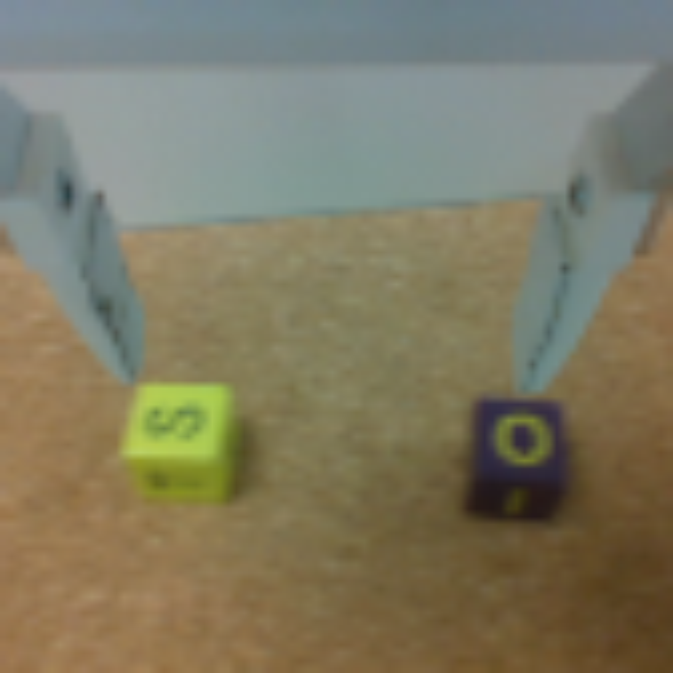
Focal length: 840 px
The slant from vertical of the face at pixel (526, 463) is 89 degrees.
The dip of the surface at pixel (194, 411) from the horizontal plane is 4 degrees.
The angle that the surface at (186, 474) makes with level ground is 88 degrees.
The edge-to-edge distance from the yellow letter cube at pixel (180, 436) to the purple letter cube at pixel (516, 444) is 92 mm.
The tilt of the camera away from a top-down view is 37 degrees.
